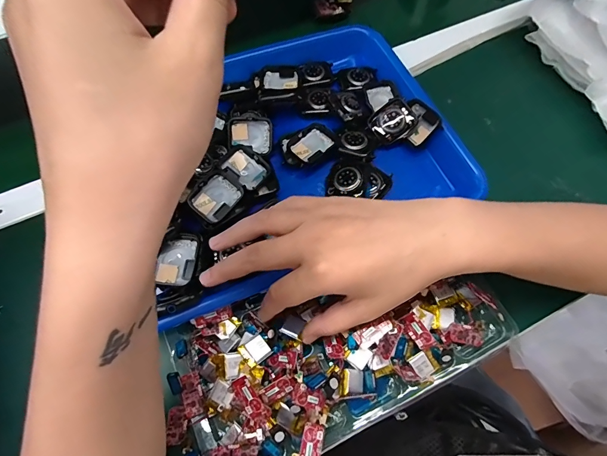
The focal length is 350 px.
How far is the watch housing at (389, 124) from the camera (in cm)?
34.7
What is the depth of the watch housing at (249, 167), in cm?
32.4
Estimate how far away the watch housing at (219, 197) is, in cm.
30.6
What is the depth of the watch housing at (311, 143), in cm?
34.0
